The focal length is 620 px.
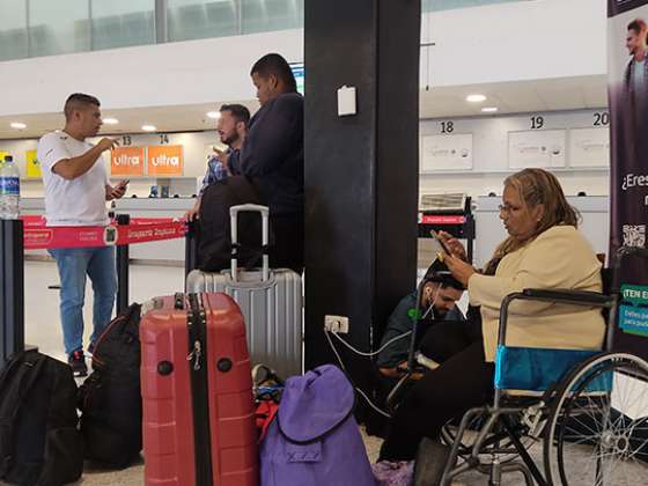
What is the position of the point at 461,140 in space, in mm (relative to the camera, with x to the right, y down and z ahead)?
(2182, -1629, 9924)

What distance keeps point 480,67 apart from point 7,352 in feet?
21.0

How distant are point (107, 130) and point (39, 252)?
261cm

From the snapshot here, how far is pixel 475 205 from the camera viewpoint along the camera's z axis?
917cm

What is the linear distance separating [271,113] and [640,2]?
152 centimetres

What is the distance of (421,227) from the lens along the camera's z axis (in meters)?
8.61

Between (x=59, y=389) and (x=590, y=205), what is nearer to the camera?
(x=59, y=389)

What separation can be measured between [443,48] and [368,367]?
5890mm

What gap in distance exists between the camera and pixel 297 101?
2753 millimetres

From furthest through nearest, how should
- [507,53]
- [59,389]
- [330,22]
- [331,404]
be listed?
[507,53] → [330,22] → [59,389] → [331,404]

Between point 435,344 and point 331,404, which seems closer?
point 331,404

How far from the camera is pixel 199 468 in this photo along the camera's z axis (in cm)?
166

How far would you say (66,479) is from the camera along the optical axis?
1978 mm

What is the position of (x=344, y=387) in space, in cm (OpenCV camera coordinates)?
(6, 40, 173)

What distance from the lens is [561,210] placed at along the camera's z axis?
189 centimetres

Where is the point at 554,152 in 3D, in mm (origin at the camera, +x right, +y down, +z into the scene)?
(3450, -1357, 9329)

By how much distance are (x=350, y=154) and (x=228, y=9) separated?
24.1 feet

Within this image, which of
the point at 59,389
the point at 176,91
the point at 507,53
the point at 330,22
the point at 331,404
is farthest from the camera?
the point at 176,91

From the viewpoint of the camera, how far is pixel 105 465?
2.11 metres

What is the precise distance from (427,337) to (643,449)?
0.89 m

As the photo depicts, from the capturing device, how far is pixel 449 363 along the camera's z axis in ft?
6.41

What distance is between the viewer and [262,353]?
2.45m
